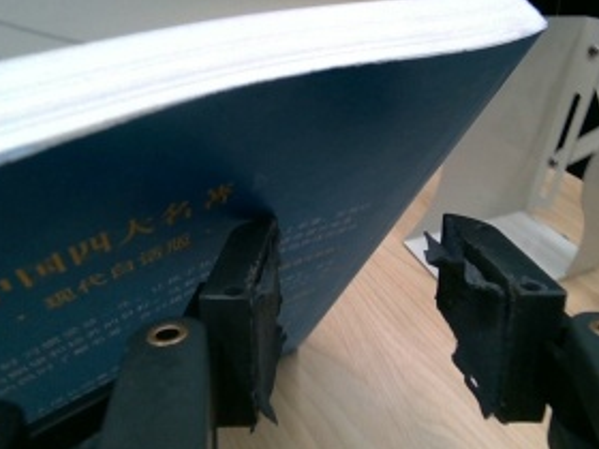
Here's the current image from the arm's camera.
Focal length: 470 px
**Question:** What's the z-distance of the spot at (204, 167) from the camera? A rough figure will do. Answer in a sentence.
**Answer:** The spot at (204, 167) is at a depth of 0.09 m.

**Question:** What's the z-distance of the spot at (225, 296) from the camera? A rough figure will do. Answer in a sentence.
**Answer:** The spot at (225, 296) is at a depth of 0.07 m.

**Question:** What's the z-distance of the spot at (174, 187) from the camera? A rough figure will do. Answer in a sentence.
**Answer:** The spot at (174, 187) is at a depth of 0.10 m.

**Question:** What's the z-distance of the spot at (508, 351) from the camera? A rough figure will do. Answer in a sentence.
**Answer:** The spot at (508, 351) is at a depth of 0.07 m.

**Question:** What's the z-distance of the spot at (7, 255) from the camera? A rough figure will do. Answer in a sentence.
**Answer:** The spot at (7, 255) is at a depth of 0.09 m.

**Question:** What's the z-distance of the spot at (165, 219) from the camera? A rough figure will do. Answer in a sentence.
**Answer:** The spot at (165, 219) is at a depth of 0.10 m.

